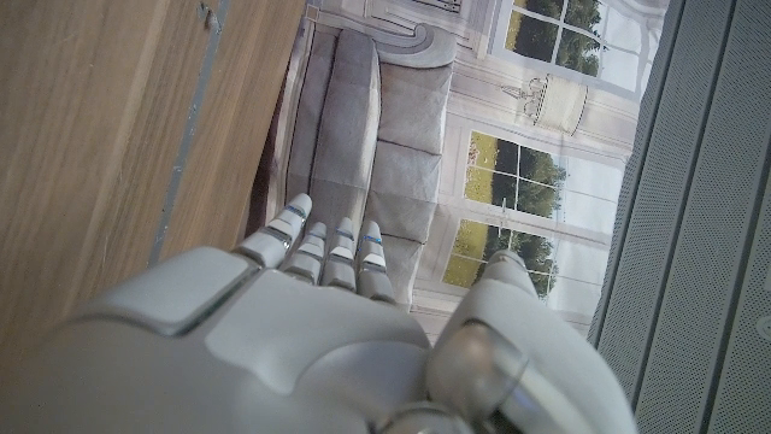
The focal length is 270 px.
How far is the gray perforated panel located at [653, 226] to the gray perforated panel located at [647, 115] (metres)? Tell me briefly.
Roughly 0.535m in a straight line.

